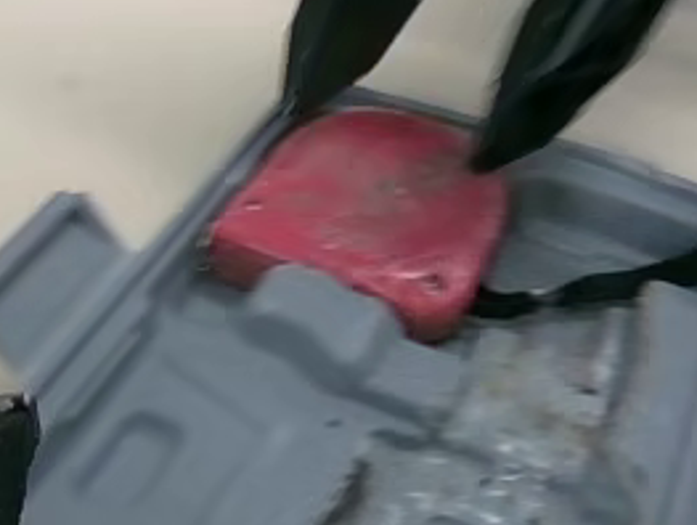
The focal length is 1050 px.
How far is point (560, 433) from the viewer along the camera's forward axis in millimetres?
205

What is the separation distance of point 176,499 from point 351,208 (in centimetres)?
8.4

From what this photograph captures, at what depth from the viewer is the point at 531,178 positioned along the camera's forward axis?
0.841 ft

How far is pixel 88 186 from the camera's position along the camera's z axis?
0.271m

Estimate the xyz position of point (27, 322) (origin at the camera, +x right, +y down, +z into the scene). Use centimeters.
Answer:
(-6.4, 1.2, 20.5)

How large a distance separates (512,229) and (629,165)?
0.105 ft

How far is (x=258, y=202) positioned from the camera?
0.240 meters

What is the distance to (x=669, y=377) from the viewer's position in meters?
0.215

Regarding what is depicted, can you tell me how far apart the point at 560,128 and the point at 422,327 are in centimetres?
5.3

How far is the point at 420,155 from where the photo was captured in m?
0.253

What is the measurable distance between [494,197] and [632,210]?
0.111 ft

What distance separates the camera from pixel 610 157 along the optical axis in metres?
0.256

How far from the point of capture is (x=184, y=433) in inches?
7.81

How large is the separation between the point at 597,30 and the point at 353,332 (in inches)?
3.13

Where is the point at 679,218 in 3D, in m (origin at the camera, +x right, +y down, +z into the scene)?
(0.076, -0.010, 0.245)

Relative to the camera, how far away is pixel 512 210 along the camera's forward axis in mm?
257

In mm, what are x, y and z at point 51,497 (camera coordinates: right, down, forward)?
(-54, 42, 183)

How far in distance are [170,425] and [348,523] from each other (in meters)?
0.040
